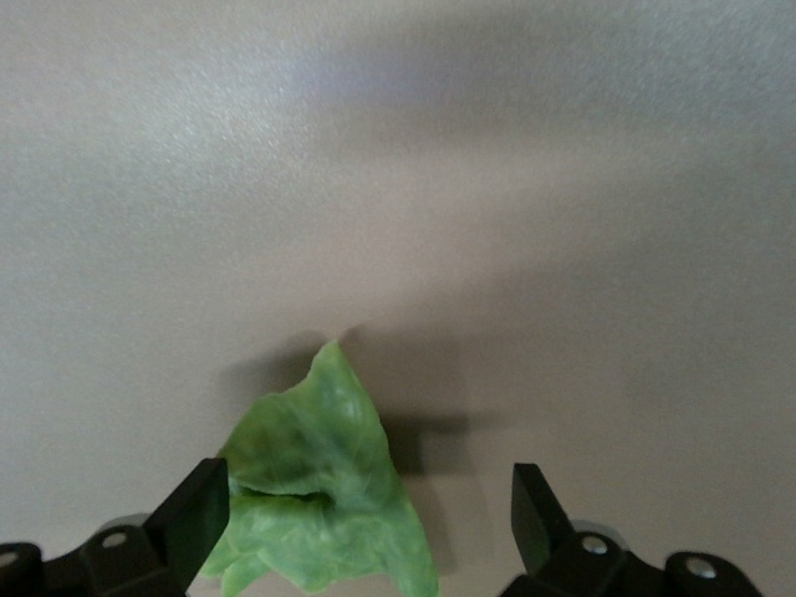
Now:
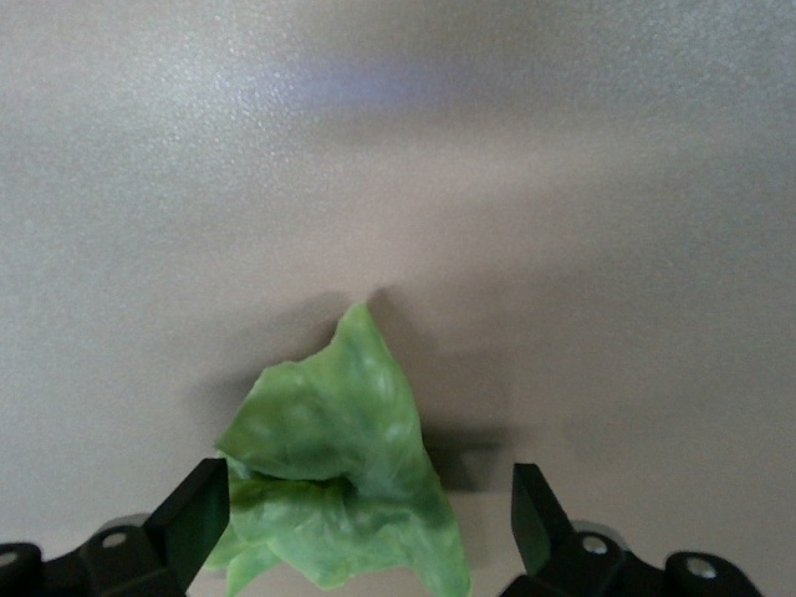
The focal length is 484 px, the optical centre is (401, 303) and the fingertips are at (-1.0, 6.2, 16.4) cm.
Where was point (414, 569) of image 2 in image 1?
[389, 574]
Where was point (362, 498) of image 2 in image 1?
[339, 509]
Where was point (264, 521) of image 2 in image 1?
[253, 533]
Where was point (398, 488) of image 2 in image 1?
[369, 500]
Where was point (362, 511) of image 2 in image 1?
[339, 522]
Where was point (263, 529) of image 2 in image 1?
[253, 540]
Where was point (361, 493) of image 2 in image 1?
[338, 505]
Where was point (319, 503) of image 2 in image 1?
[301, 515]
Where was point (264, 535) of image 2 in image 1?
[254, 546]
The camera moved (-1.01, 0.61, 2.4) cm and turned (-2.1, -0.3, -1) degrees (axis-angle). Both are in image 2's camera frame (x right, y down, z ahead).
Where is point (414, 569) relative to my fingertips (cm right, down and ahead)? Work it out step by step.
Match in image 1: (389, 574)
Lens distortion: small
Without the rotation = (389, 574) rotated by (2.1, 0.3, 1) degrees = (387, 551)
Shift in x = 387 - 414 = -27 px
Pixels from centre = 387 - 401 = -14 px
Depth = (focal length * move right - pixels from centre * move ahead) / shift = (484 * (-1.01) - (-14) * 2.4) / (-27) = (-488.84 - (-33.6)) / (-27) = -455.24 / (-27) = 16.9 cm
Right of the camera = (x - centre x) * depth / focal length = (414 - 401) * 16.9 / 484 = 0.5 cm
Down from the camera = (y - centre y) * depth / focal length = (569 - 303) * 16.9 / 484 = 9.3 cm
From the fingertips = (right, down, depth) - fingertips = (0.5, 9.3, 16.9) - (-1.0, 6.2, 16.4) = (1.5, 3.1, 0.5) cm
Would closing now pinch that exact spot? no
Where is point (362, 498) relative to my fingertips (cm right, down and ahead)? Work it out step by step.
Match in image 1: (339, 509)
Lens distortion: small
Without the rotation = (339, 509) rotated by (2.1, 0.3, 1) degrees = (339, 487)
Shift in x = 339 - 362 = -23 px
Pixels from centre = 339 - 401 = -62 px
Depth = (focal length * move right - pixels from centre * move ahead) / shift = (484 * (-1.01) - (-62) * 2.4) / (-23) = (-488.84 - (-148.8)) / (-23) = -340.04 / (-23) = 14.8 cm
Right of the camera = (x - centre x) * depth / focal length = (362 - 401) * 14.8 / 484 = -1.2 cm
Down from the camera = (y - centre y) * depth / focal length = (498 - 303) * 14.8 / 484 = 6.0 cm
From the fingertips = (right, down, depth) - fingertips = (-1.2, 6.0, 14.8) - (-1.0, 6.2, 16.4) = (-0.2, -0.2, -1.6) cm
Would closing now pinch that exact spot? yes
